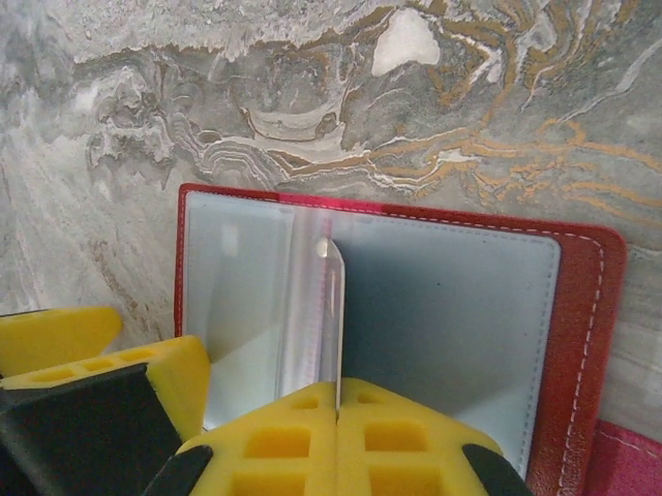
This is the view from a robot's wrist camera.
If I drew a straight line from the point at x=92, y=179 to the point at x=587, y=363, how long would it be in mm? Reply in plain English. Around 270 mm, point to point.
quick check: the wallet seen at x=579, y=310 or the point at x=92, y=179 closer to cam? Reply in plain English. Pretty sure it's the wallet seen at x=579, y=310.
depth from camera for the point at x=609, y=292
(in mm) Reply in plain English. It's 84 mm away.
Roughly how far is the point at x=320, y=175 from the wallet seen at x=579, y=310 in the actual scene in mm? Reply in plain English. Looks like 84 mm.
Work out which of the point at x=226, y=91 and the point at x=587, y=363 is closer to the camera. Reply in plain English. Closer: the point at x=587, y=363
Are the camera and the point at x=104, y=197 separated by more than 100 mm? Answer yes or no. yes
